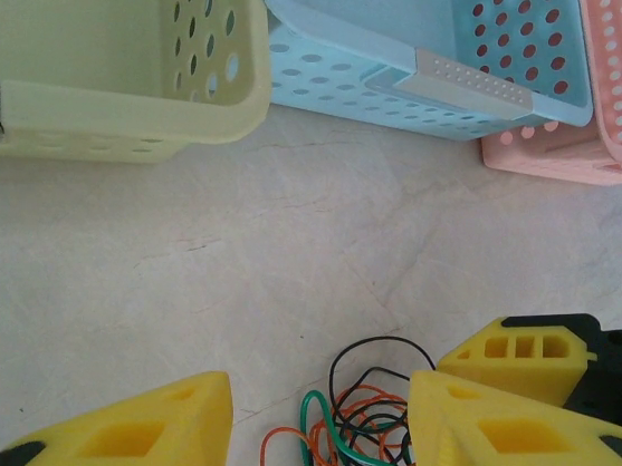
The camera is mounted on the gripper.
### Could you tell me how far apart the surface at (283, 290) and the blue basket near (334, 77) really are (millimeters)?
My estimate is 102 mm.

### checking depth order, the blue basket near (334, 77) or the surface at (499, 460) nearer the camera?
The surface at (499, 460) is closer.

### Give the 3D distance separating the surface at (499, 460) and the surface at (54, 152). Report lengths in millimeters.
They're about 161 mm apart.

### Compared with the surface at (283, 290), is the surface at (457, 87) farther from the camera? Yes or no?
no

### depth of the surface at (54, 152)
Report lengths in millimeters.
It's 154 mm away.

### distance camera the surface at (563, 83)
Report lengths in millimeters.
Roughly 249 mm from the viewpoint.

